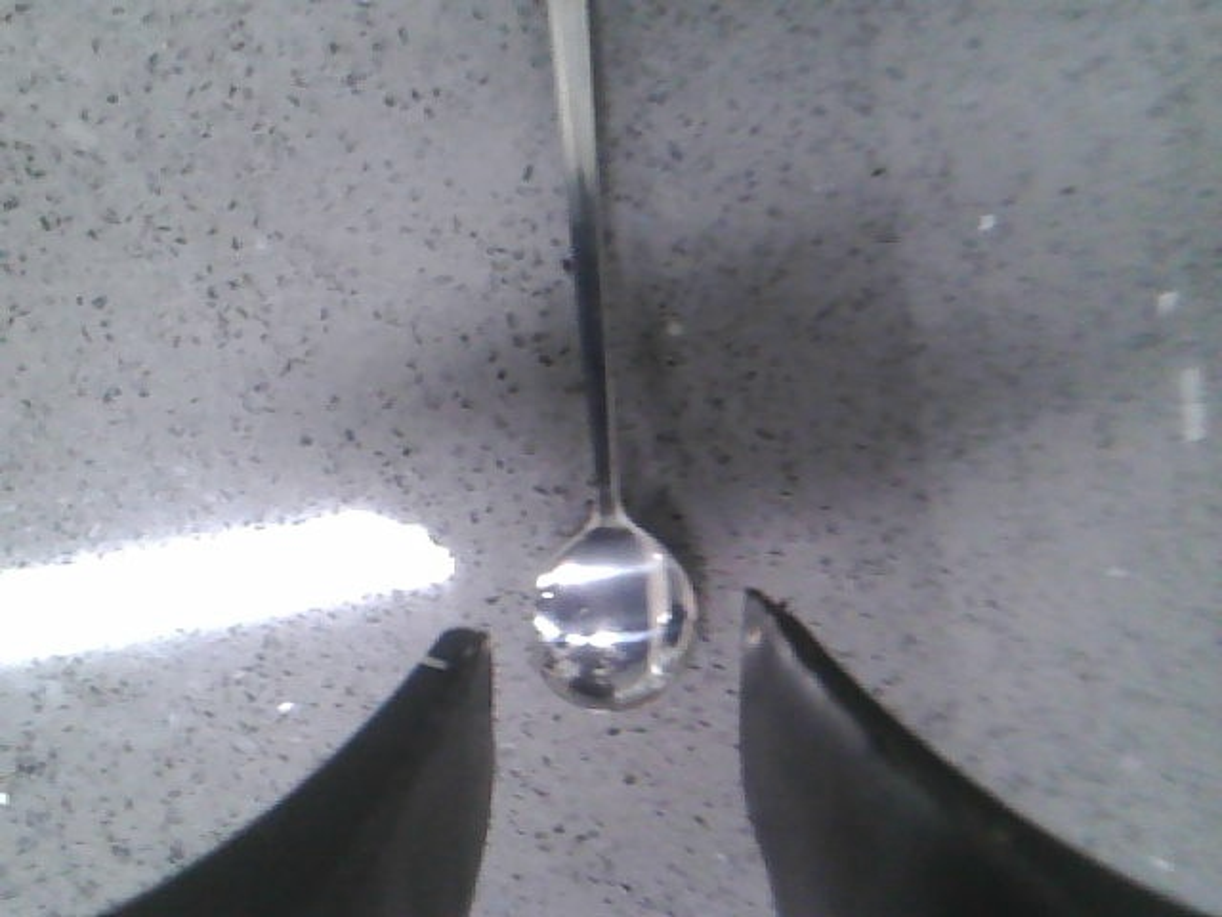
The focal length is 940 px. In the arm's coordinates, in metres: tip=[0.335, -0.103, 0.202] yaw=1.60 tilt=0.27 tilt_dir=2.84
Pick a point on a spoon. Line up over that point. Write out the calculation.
Spoon: pixel (617, 600)
Going straight down, the gripper lands at: (587, 537)
Gap right in the image ~ 0.007 m
Gap up in the image ~ -0.015 m
Image right, in the arm's axes = (cos(yaw), sin(yaw)) = (cos(1.60), sin(1.60)) = (-0.029, 1.000)
Image up, in the arm's axes = (-sin(yaw), cos(yaw)) = (-1.000, -0.029)
Move = gap right * image right + gap up * image up = 0.007 * (-0.029, 1.000) + (-0.015) * (-1.000, -0.029) = (0.015, 0.007) m
New position = tip + move = (0.335, -0.103) + (0.015, 0.007) = (0.350, -0.096) m
Distance to move = sqrt(0.015**2 + 0.007**2) = 0.017 m
Lined up before the move (within 0.02 m)? 0.017 < 0.02, so yes
